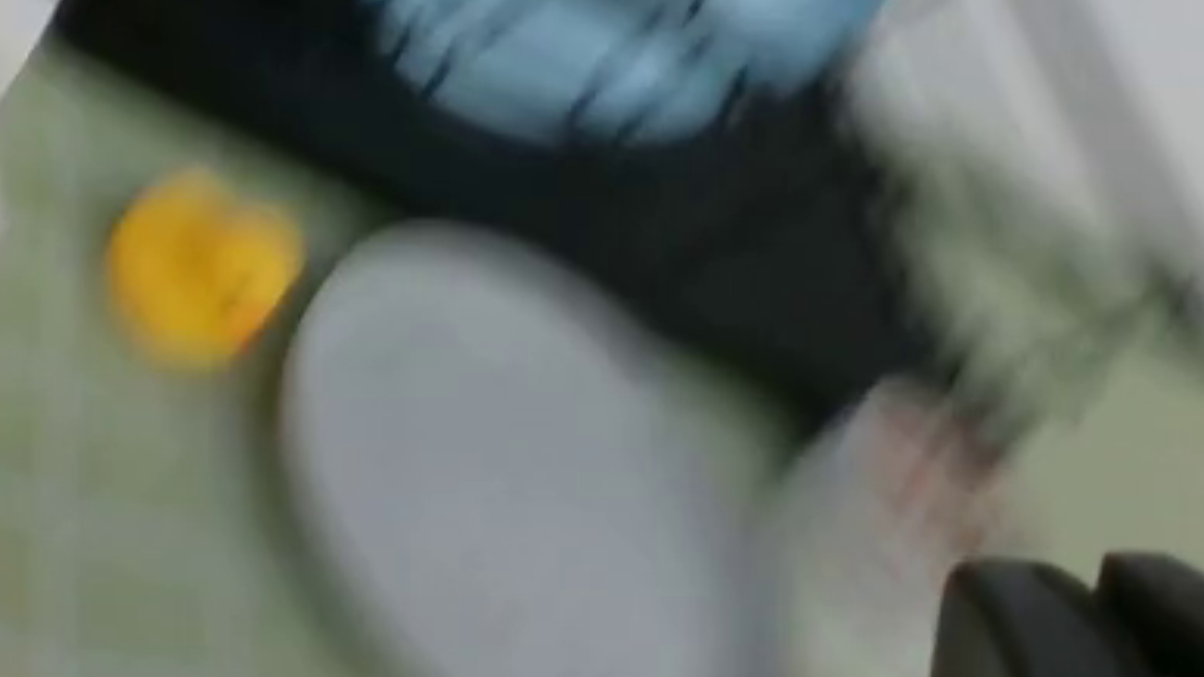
Prompt: Suppose you stand behind the camera facing the same way. Which shoulder, left or right, is the yellow toy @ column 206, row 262 farther from?
Response: Right

Prompt: Which border of the image, left or right, is nearer to the yellow toy?
Response: Left

